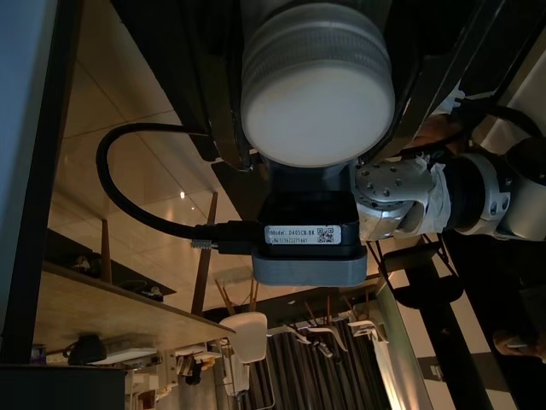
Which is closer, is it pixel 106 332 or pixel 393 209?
pixel 393 209

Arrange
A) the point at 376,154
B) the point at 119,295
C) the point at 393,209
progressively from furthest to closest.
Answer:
1. the point at 119,295
2. the point at 393,209
3. the point at 376,154

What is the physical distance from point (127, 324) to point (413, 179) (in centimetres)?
83.5

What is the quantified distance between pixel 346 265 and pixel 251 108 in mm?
83

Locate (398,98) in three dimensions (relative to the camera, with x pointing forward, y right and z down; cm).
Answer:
(7.3, 2.7, -2.5)

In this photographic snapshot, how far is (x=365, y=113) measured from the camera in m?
0.07

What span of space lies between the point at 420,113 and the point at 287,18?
0.04 m

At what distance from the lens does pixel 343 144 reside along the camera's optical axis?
7.7 cm

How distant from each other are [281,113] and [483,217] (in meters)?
0.25

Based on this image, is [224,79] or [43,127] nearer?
[224,79]

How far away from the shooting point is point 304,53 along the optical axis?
6.1 cm

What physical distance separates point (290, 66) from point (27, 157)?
11.55 inches

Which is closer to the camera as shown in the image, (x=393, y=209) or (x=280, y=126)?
(x=280, y=126)

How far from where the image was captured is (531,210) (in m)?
0.25

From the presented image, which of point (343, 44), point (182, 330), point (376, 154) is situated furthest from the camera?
point (182, 330)

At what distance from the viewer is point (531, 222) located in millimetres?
249

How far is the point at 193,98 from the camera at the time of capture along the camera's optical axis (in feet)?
0.24

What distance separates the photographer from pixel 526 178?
0.24 m

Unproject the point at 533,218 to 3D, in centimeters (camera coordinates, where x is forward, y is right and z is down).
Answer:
(24.7, 19.2, 0.3)

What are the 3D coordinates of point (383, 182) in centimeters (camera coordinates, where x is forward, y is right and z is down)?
(26.0, 8.5, -2.4)

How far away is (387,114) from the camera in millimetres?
70

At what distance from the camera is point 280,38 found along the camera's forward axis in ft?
0.21
